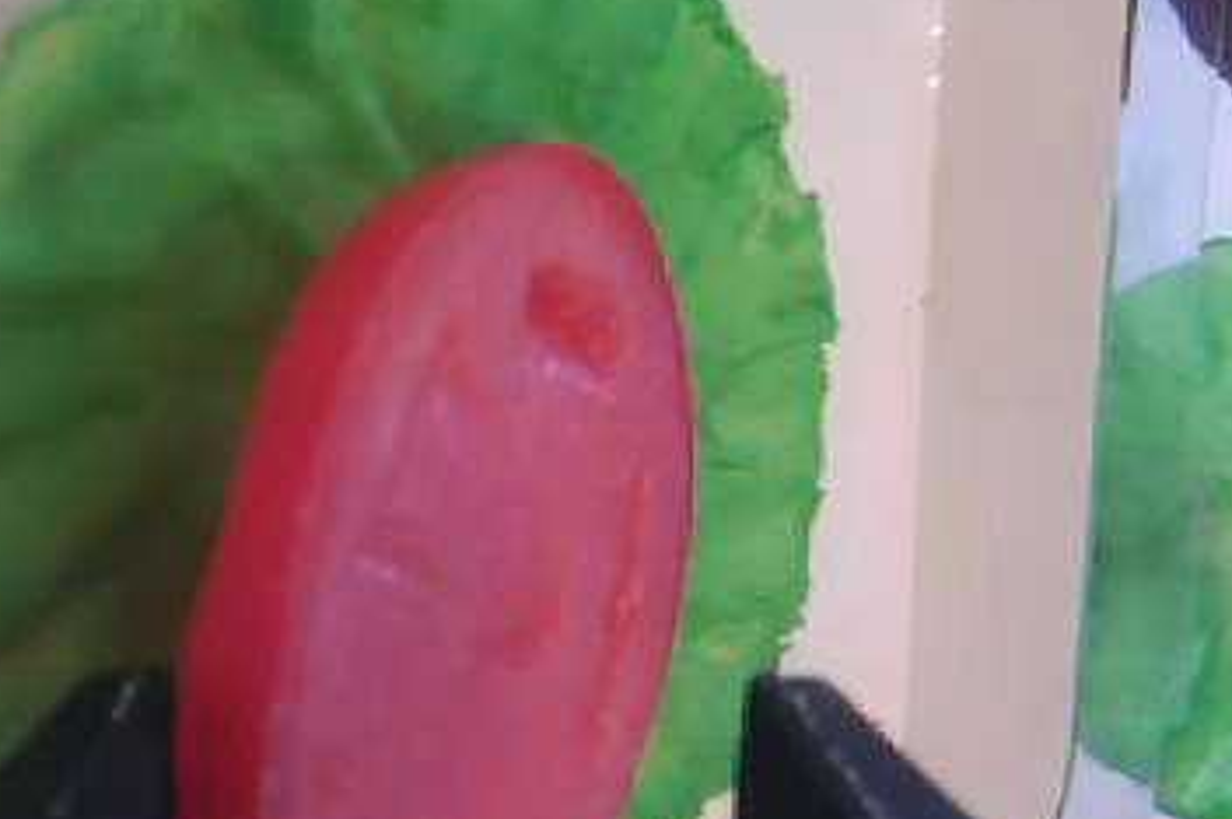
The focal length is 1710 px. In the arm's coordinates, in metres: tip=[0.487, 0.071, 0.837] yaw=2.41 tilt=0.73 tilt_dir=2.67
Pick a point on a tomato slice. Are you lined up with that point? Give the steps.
Tomato slice: pixel (442, 614)
Where the gripper would land if lowered straight down: (439, 730)
Gap right in the picture ≈ 0.000 m
Gap up in the picture ≈ 0.008 m
Picture right, in the arm's axes = (cos(yaw), sin(yaw)) = (cos(2.41), sin(2.41)) = (-0.744, 0.668)
Picture up, in the arm's axes = (-sin(yaw), cos(yaw)) = (-0.668, -0.744)
Move = gap right · picture right + gap up · picture up = 0.000 · (-0.744, 0.668) + 0.008 · (-0.668, -0.744) = (-0.005, -0.006) m
New position = tip + move = (0.487, 0.071) + (-0.005, -0.006) = (0.482, 0.065) m
Length of the move = √((-0.005)² + (-0.006)²) = 0.008 m
Lined up (within 0.02 m)? 0.008 < 0.02, so yes
